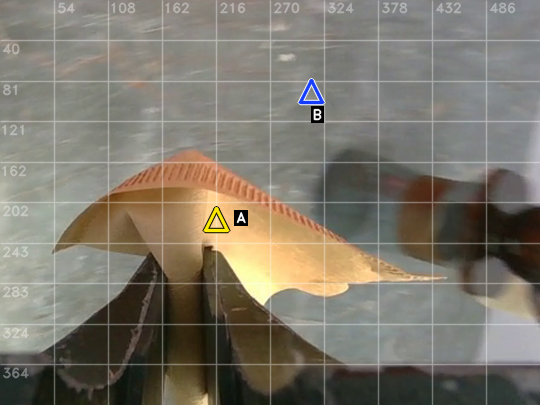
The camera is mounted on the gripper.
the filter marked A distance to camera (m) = 0.137
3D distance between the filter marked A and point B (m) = 0.317
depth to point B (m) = 0.436
